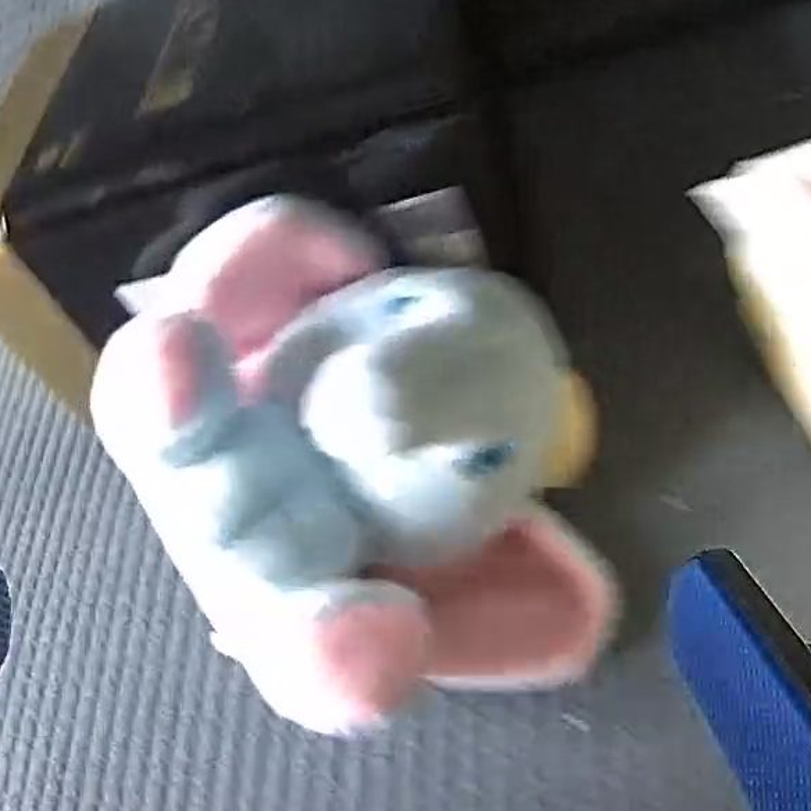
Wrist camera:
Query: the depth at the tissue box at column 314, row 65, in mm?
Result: around 201 mm
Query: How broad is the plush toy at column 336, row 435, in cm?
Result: around 9.3 cm
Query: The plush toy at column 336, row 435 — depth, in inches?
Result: around 6.0 in
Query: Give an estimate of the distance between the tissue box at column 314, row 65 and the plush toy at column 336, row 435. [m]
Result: around 0.096 m
